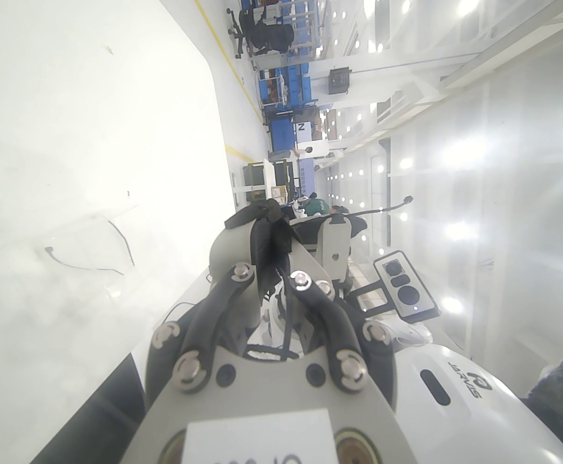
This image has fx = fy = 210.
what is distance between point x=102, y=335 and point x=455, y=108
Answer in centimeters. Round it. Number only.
565
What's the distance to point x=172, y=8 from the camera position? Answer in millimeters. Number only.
1761
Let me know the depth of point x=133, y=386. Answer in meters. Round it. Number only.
0.65
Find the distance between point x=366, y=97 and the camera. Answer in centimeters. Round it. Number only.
493
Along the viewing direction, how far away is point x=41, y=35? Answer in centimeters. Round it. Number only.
21
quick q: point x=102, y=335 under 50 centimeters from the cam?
Yep.
